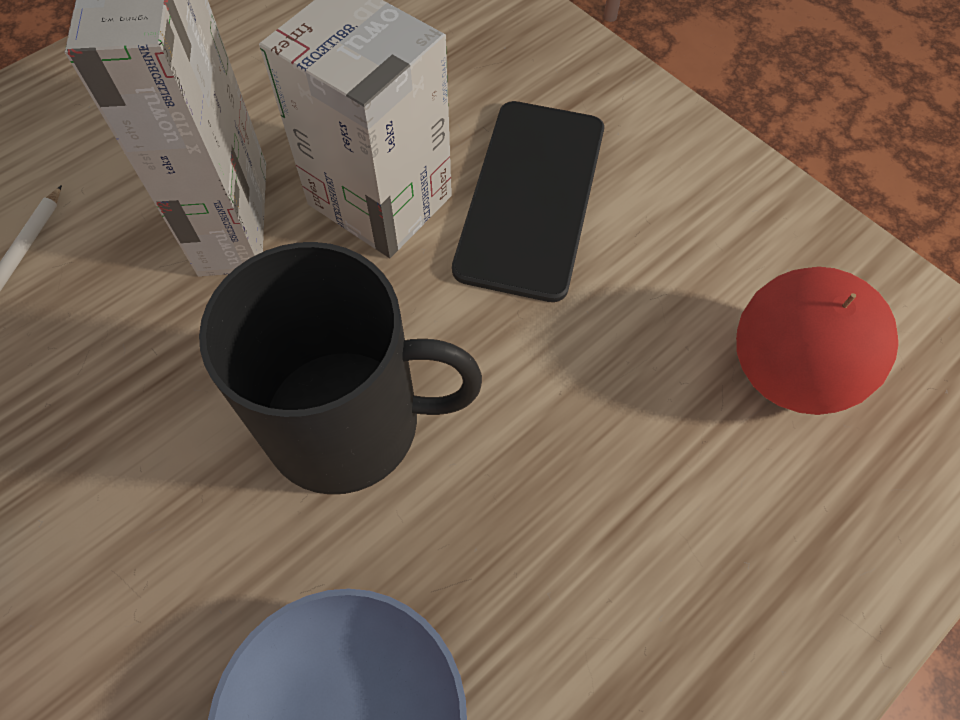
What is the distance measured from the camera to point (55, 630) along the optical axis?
37.7cm

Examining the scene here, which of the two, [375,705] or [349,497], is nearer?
[375,705]

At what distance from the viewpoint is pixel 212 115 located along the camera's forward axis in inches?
15.36

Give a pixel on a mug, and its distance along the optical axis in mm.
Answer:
[317,355], 441 mm

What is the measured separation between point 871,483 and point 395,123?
0.328m

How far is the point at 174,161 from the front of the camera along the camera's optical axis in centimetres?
38.0

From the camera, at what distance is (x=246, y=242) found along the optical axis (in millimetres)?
446

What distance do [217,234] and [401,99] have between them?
0.137 meters

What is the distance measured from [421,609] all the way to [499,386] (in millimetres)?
133

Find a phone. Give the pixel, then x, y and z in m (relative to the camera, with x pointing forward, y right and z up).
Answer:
(530,202), at (0.492, 0.033, 0.104)

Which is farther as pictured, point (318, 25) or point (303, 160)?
point (303, 160)

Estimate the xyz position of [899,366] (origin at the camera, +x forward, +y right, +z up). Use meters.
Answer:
(0.450, 0.253, -0.004)

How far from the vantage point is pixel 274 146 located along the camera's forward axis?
20.53 inches

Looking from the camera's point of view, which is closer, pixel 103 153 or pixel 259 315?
pixel 259 315

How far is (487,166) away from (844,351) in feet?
0.834

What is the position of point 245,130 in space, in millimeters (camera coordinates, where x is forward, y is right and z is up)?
(461, -145, 141)

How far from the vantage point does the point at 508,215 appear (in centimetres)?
48.7

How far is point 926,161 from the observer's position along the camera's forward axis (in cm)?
138.2

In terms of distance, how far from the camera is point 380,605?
1.189ft
